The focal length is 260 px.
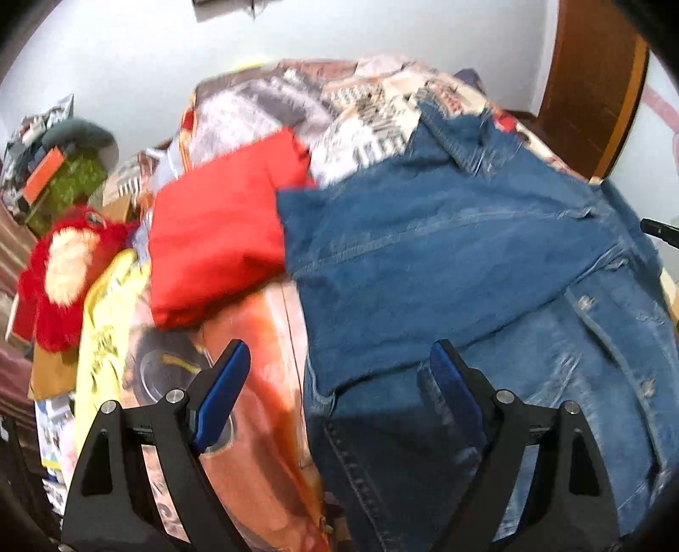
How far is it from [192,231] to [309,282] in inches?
6.21

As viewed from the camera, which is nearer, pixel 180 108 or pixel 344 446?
pixel 344 446

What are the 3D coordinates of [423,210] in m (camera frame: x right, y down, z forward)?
(0.077, -0.059, 0.229)

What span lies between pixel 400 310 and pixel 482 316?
0.191 feet

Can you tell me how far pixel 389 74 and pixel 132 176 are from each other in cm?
80.6

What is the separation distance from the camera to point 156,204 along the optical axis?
0.294m

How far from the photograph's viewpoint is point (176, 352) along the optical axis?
0.211 m

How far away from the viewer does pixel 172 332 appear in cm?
22.3

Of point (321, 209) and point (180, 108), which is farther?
point (180, 108)

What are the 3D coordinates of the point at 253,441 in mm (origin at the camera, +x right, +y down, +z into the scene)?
(-66, 125, 159)

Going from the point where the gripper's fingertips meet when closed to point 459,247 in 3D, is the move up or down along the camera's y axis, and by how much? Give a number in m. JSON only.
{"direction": "up", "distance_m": 0.057}

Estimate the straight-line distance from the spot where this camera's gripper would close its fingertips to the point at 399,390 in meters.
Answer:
0.050

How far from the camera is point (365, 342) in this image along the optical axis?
16.7 centimetres

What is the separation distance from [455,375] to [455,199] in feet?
0.661

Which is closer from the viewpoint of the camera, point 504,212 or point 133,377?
point 133,377

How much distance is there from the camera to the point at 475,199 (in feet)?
0.770

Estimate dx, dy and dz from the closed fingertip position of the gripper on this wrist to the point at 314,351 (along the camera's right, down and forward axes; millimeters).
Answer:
(-17, 18, 43)

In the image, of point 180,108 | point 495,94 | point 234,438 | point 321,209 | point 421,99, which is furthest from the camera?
point 495,94

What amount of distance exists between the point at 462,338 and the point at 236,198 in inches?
10.54

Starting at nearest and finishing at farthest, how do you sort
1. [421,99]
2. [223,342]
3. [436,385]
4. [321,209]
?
[436,385]
[223,342]
[321,209]
[421,99]

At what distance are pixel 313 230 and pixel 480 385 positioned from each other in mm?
195

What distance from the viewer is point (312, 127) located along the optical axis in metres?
0.419

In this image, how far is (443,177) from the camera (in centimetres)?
26.0

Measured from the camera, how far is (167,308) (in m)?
0.216

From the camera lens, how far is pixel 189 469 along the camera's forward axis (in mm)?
41

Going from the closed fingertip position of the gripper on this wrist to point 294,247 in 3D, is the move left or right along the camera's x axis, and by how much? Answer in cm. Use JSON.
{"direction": "left", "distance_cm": 4.1}

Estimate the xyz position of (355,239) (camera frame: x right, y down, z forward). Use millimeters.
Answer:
(13, -30, 221)
